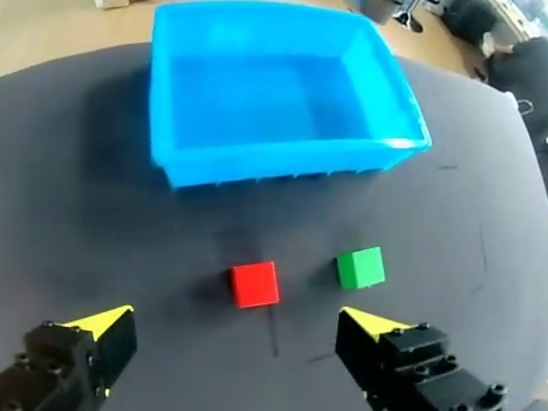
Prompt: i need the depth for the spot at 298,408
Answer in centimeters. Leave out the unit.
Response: 20.0

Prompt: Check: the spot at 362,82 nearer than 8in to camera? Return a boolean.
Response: False

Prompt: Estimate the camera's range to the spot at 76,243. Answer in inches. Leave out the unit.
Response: 7.6

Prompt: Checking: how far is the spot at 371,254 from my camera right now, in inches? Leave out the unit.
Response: 8.7

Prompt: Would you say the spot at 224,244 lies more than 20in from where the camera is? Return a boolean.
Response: False

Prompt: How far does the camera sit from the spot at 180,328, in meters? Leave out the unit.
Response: 0.198

